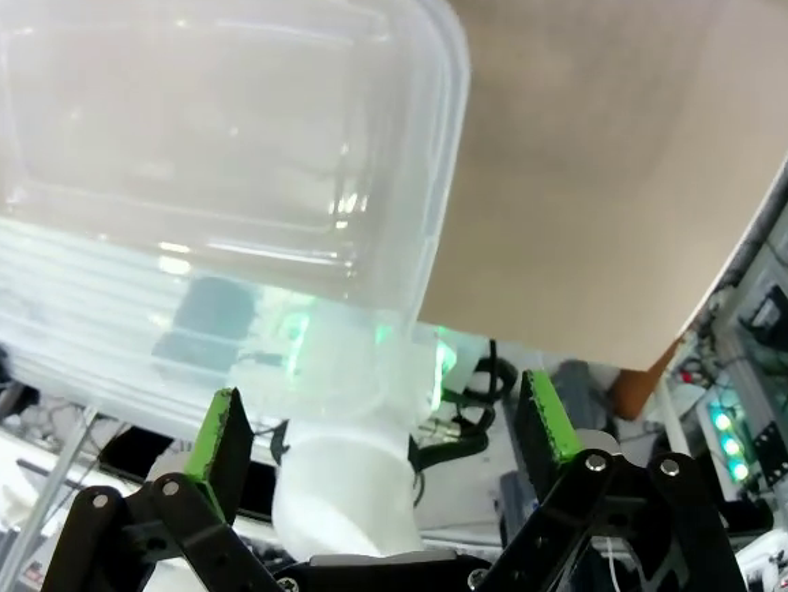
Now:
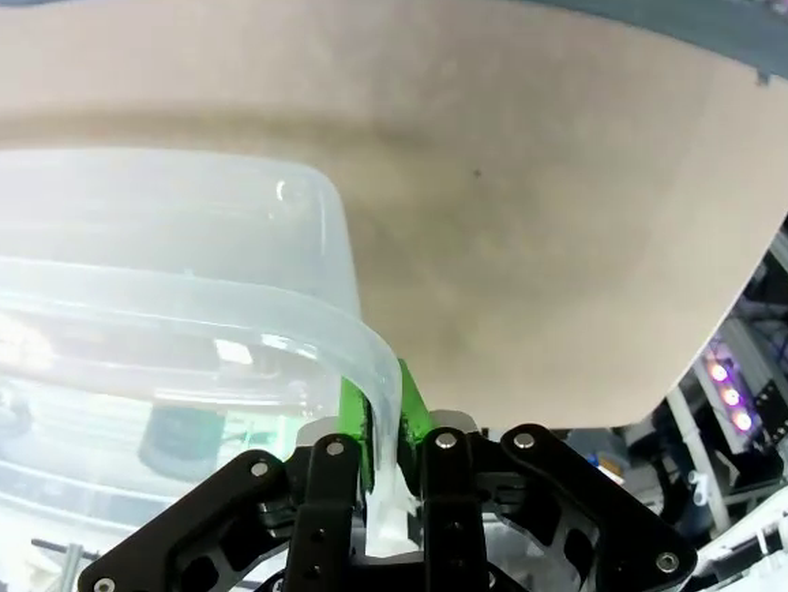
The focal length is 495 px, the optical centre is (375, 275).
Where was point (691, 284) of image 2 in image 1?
[700, 215]
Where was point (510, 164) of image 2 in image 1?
[548, 62]
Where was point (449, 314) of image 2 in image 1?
[483, 201]
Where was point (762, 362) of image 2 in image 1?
[767, 404]
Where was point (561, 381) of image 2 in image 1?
[576, 300]
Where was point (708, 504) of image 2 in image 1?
hidden
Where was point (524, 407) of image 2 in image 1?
[539, 325]
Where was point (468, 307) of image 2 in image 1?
[500, 197]
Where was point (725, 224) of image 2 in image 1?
[731, 157]
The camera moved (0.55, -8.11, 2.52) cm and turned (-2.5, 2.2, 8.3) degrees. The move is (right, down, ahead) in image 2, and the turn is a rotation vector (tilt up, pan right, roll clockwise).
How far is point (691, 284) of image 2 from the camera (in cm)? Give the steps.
In image 1: (700, 215)
Lens distortion: too large to triangulate
Depth by eye ≈ 23.7 cm
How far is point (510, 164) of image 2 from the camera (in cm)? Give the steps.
In image 1: (548, 62)
Lens distortion: too large to triangulate
Depth by eye ≈ 19.3 cm
